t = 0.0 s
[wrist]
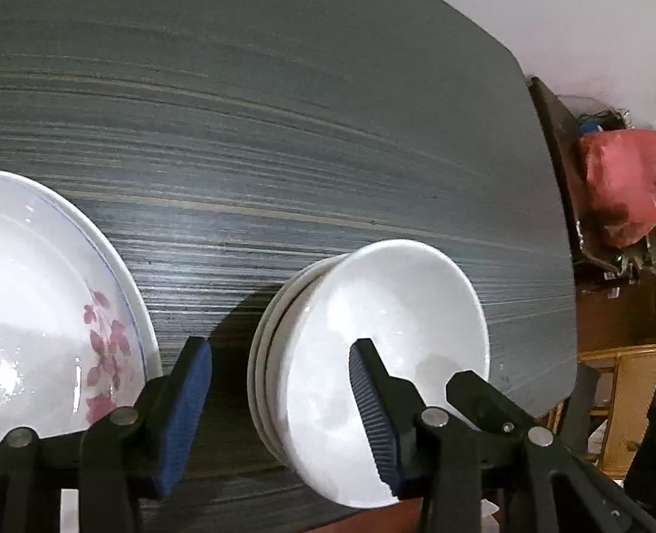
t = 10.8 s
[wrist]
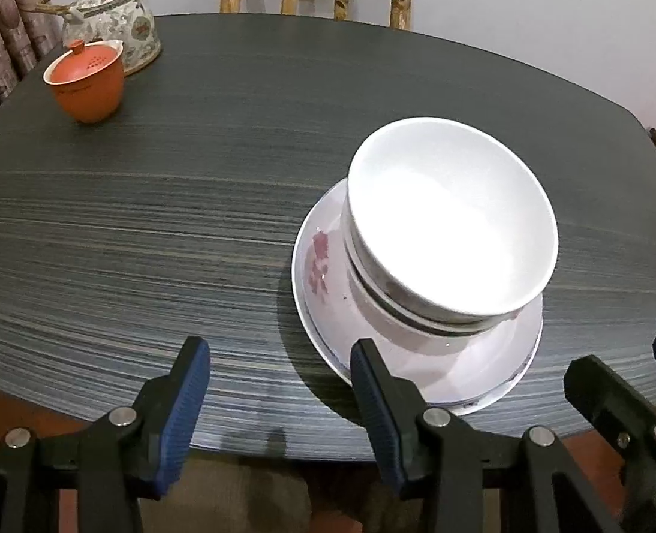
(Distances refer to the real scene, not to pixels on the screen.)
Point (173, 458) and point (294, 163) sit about 273 mm from each other.
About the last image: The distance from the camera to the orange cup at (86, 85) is 255 mm.
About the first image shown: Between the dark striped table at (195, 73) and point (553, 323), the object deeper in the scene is point (553, 323).
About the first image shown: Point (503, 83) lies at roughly 477 mm from the camera.
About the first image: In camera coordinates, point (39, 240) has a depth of 127 mm.
